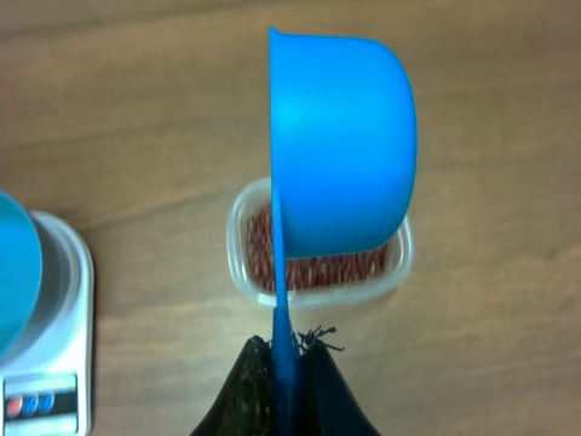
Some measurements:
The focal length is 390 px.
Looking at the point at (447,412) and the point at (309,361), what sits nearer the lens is the point at (309,361).
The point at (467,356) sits 15 in from the camera.
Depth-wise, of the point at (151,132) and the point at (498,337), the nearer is the point at (498,337).
